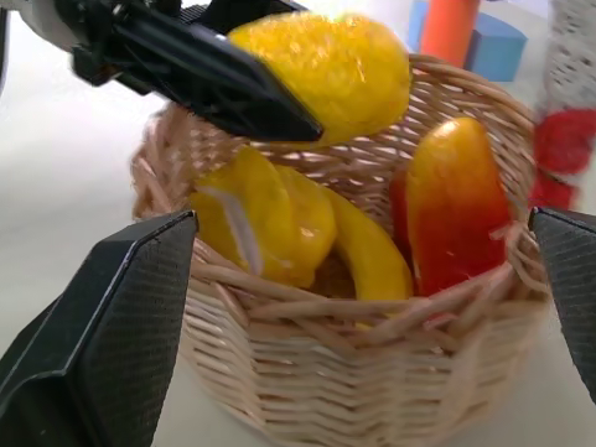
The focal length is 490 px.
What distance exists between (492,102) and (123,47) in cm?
19.2

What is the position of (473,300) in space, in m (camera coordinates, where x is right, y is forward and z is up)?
(0.051, 0.141, -0.022)

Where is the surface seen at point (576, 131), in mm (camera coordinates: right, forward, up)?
(74, 125, 24)

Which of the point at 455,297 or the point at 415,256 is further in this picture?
the point at 415,256

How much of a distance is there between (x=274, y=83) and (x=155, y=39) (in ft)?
0.124

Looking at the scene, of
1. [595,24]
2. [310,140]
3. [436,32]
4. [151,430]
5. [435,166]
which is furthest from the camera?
[436,32]

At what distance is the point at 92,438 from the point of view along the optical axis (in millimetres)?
63

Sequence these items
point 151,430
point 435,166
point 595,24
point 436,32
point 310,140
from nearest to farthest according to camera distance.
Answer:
point 151,430, point 595,24, point 310,140, point 435,166, point 436,32

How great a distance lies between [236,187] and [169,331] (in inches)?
6.47

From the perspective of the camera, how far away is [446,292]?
141 mm

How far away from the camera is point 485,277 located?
0.475ft

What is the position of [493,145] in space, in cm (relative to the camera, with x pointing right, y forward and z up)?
(10.7, 26.0, 4.3)

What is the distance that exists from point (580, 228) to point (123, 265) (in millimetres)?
75

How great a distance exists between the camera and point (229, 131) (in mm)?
158

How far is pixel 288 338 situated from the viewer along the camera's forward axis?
0.144 metres

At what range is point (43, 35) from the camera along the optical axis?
7.02 inches

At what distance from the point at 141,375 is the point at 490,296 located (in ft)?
0.339

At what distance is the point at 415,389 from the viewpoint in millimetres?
161

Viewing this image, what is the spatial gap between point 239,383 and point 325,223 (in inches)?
3.47

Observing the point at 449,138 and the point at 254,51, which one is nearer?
the point at 254,51

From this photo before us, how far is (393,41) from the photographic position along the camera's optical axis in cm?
16.2

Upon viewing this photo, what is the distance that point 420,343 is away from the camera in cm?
14.0

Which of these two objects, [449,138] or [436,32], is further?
[436,32]
